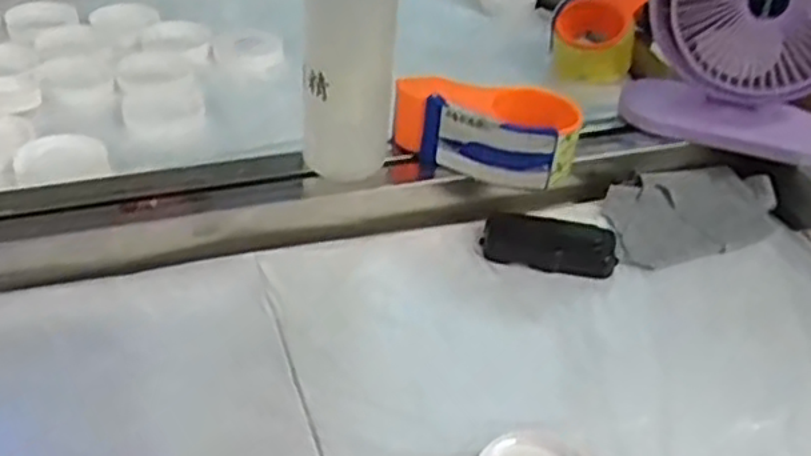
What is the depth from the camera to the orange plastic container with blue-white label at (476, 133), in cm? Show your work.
Edges: (393, 122), (577, 142)
True size parallel to the image plane ≈ 15.8 cm
Size in the image = √((577 - 393)² + (142 - 122)²) = 185 px
Focal length ≈ 840 px
Depth = focal length · true size / size in the image = 840 · 15.8 / 185 = 71.7 cm
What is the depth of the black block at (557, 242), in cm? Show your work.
Edges: (479, 239), (618, 259)
True size parallel to the image plane ≈ 11.6 cm
Size in the image = √((618 - 479)² + (259 - 239)²) = 140 px
Depth = focal length · true size / size in the image = 840 · 11.6 / 140 = 69.6 cm
